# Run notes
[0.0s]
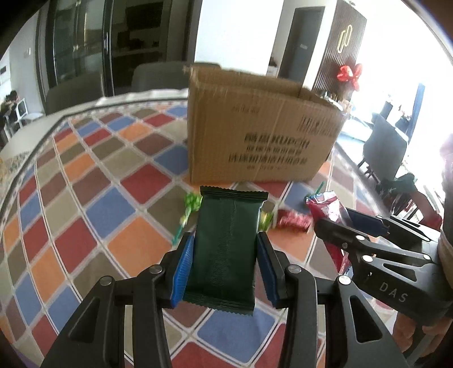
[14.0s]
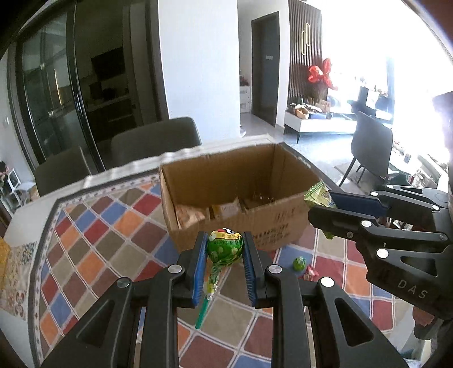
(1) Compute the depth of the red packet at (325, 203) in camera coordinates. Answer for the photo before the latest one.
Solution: 14 cm
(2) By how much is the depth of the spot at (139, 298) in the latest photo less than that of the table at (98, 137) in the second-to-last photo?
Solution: 26 cm
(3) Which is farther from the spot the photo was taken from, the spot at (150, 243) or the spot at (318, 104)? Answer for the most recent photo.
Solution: the spot at (318, 104)
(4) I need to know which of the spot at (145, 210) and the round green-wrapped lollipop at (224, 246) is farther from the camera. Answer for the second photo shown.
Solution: the spot at (145, 210)
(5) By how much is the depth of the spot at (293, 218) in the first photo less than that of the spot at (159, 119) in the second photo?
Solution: 105 cm
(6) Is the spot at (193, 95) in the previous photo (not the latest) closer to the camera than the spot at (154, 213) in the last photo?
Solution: yes
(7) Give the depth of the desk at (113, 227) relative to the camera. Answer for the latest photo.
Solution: 37 cm
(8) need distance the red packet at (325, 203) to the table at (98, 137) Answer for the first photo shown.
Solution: 46 cm
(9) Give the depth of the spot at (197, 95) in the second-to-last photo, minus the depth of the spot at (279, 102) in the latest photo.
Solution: -226 cm
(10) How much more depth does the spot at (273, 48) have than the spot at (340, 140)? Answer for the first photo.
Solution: 44 cm
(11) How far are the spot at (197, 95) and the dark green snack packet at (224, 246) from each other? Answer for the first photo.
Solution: 14 cm
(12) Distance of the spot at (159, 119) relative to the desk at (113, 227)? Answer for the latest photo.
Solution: 117 cm
